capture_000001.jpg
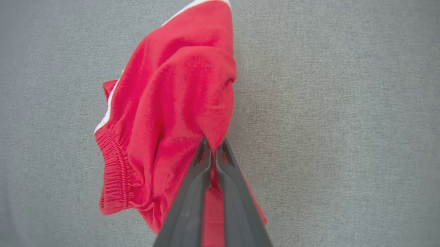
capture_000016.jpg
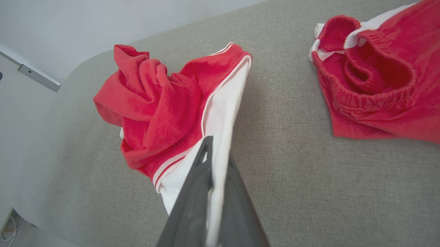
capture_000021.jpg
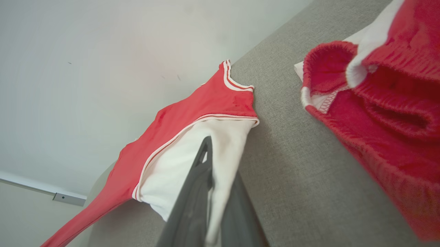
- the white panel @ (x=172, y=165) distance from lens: 15 cm.
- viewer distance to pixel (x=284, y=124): 16 cm.
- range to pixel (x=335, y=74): 13 cm.
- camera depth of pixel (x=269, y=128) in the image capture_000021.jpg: 17 cm.
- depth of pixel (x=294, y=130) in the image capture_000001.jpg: 17 cm.
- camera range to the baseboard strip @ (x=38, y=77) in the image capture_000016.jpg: 86 cm.
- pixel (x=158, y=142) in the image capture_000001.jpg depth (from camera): 12 cm.
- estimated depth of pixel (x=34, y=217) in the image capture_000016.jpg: 30 cm.
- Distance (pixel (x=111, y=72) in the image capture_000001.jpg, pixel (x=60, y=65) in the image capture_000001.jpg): 9 cm.
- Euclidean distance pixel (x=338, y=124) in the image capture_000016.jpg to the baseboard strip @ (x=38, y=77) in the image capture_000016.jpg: 133 cm.
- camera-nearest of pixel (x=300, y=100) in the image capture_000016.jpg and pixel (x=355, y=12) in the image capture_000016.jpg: Pixel (x=300, y=100) in the image capture_000016.jpg.
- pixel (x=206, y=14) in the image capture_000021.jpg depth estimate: 39 cm.
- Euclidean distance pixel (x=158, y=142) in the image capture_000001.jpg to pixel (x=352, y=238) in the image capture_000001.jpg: 20 cm.
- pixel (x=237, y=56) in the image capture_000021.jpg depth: 46 cm.
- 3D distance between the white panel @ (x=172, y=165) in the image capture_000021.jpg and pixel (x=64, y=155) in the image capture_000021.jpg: 87 cm.
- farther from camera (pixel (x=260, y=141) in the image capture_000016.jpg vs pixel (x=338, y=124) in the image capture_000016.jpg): Pixel (x=260, y=141) in the image capture_000016.jpg.
